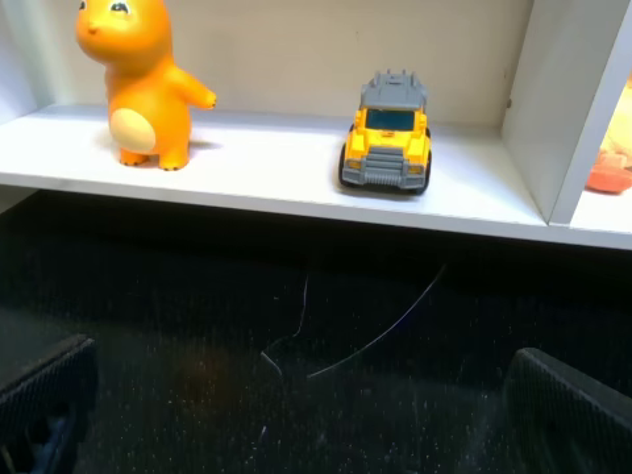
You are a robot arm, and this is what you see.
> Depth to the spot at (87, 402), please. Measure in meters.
0.098 meters from the camera.
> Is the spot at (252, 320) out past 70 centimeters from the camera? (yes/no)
No
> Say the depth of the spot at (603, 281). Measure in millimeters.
Looks like 381 millimeters.
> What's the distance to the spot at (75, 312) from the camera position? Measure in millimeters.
Roughly 330 millimeters.
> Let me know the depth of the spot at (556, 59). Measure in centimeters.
I'd estimate 30.5 centimeters.
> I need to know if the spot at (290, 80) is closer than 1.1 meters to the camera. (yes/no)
Yes
